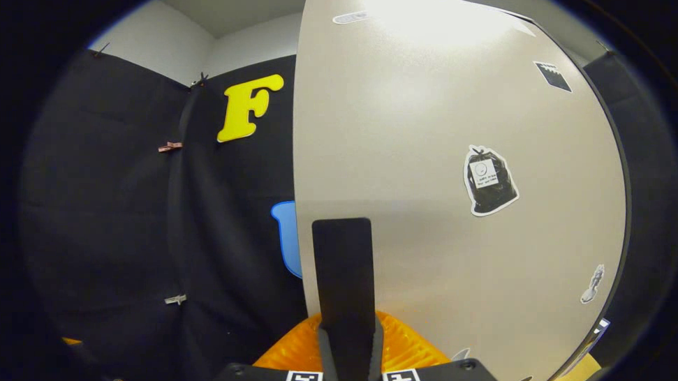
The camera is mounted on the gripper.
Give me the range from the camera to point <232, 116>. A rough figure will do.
approx. 0.69 meters
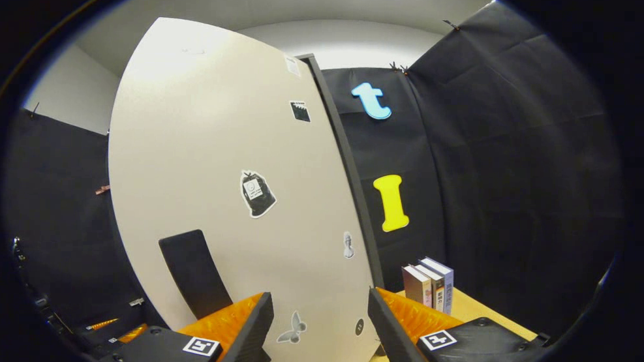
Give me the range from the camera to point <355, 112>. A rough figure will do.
approx. 0.88 meters
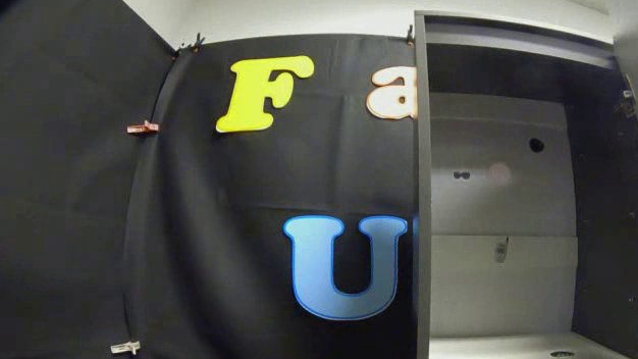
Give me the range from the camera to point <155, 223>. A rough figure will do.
approx. 0.90 meters
